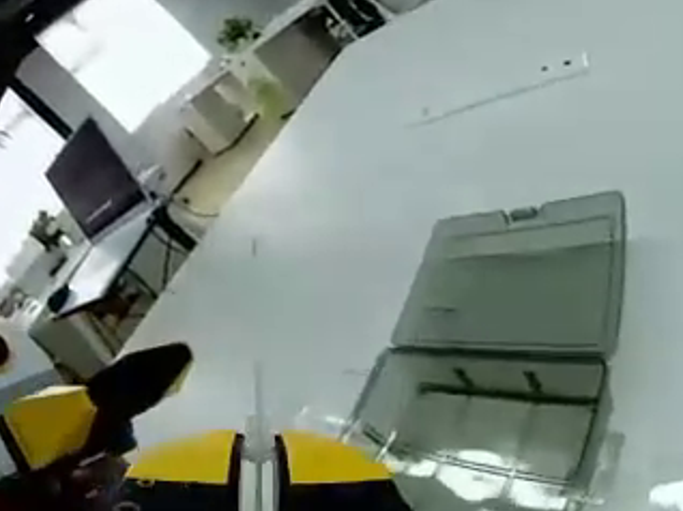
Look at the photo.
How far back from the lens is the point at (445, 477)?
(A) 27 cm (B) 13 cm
A
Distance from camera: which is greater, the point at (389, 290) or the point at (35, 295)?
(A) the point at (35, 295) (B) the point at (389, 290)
A
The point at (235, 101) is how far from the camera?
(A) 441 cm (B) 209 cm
A
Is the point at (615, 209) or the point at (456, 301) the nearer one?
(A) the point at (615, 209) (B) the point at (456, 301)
A
